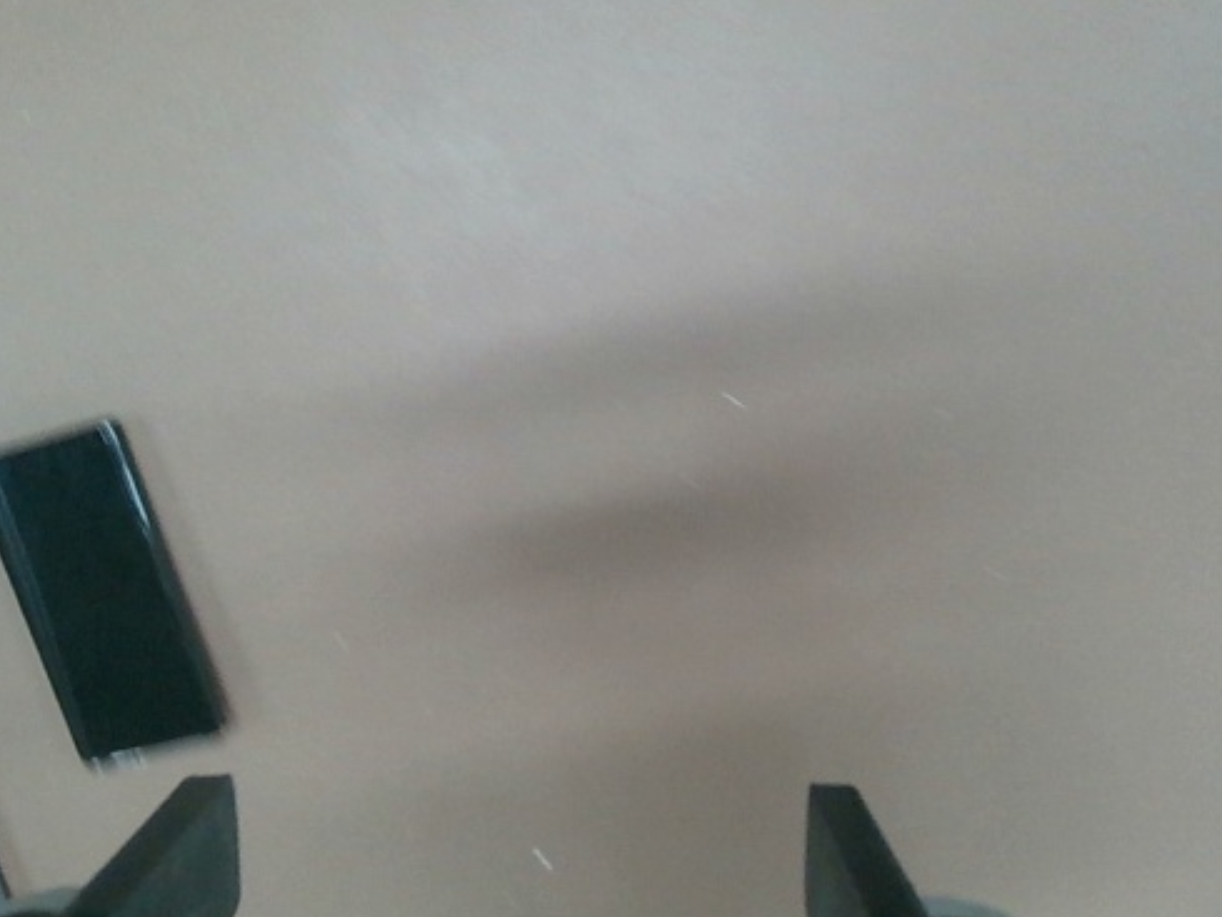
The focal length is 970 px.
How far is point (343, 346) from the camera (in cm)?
43.1
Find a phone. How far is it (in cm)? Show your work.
Pixel: (76, 530)
Opposite edges: (41, 441), (157, 742)
Size in the image = sqrt((157 - 41)**2 + (742 - 441)**2) = 323 px
Real size ~ 15.3 cm
Distance = focal length * real size / size in the image = 970 * 15.3 / 323 = 45.9 cm
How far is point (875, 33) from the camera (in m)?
0.403
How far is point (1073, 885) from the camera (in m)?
0.482
